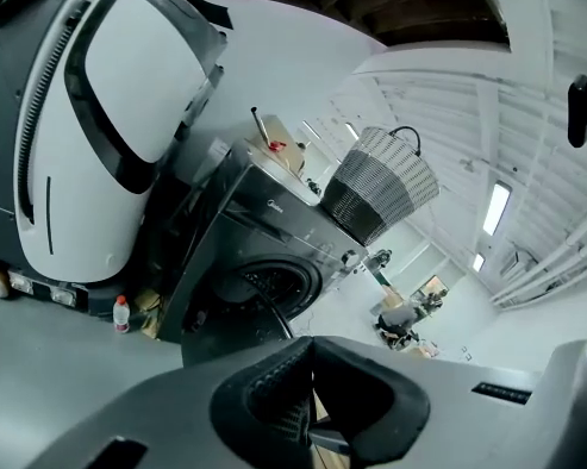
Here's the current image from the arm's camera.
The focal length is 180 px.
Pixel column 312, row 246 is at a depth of 55.2 cm.
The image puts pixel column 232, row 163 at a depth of 50.8 cm.
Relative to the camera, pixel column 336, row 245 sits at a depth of 59.2 cm.
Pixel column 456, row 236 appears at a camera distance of 331.8 cm.
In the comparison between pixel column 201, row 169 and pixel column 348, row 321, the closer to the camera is pixel column 201, row 169.
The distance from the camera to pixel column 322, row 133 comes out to 455.6 cm.
